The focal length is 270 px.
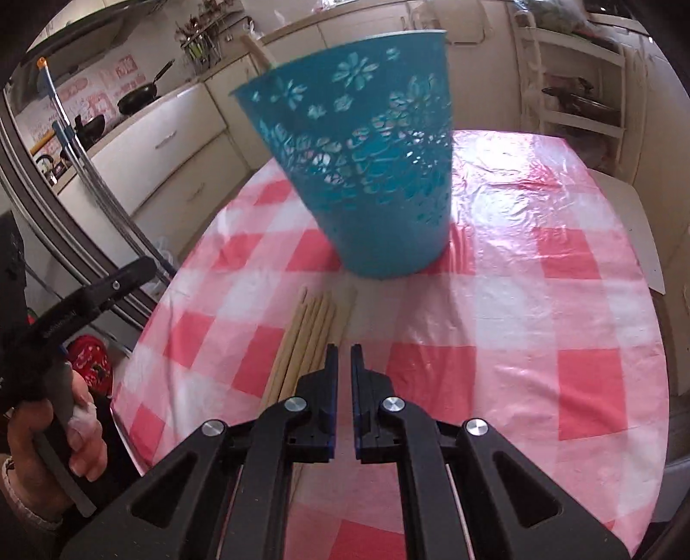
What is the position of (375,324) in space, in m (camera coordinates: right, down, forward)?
(0.020, 0.024, 0.177)

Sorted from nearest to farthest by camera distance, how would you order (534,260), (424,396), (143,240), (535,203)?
(424,396) < (534,260) < (535,203) < (143,240)

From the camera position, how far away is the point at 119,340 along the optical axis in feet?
1.314

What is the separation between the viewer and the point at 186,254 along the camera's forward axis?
1156 mm

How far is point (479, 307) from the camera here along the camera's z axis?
0.158 meters

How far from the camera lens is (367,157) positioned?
115 mm

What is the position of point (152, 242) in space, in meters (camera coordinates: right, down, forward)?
(-0.815, -0.196, 0.896)

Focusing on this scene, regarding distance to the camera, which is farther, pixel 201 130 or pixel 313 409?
pixel 201 130

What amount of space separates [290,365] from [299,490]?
8.5 centimetres

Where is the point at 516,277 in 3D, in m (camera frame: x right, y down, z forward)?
(0.122, -0.008, 0.161)

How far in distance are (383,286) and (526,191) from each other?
18.1 cm

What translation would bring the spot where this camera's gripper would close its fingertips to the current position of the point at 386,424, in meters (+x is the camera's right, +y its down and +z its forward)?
(0.011, 0.004, -0.058)

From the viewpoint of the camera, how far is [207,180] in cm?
118.1

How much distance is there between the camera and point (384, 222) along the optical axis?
15.1 centimetres

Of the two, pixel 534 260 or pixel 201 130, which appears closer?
pixel 534 260

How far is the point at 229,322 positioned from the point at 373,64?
8.60 inches

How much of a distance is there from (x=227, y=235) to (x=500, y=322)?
0.312 meters

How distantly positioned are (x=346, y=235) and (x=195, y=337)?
0.172 m

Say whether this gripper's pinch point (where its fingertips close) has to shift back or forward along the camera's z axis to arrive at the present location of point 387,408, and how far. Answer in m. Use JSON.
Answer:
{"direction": "back", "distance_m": 0.055}

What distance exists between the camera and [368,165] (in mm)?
119

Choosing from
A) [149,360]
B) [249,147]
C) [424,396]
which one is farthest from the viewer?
[249,147]

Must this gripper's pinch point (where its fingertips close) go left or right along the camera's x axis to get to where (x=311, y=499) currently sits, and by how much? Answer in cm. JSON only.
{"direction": "left", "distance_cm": 2.0}

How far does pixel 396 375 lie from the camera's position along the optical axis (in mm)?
150

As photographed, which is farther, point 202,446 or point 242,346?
point 242,346

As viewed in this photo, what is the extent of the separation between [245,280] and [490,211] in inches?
9.48

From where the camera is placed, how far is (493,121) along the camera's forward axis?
78.3 centimetres

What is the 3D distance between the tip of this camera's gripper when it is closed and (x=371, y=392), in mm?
45
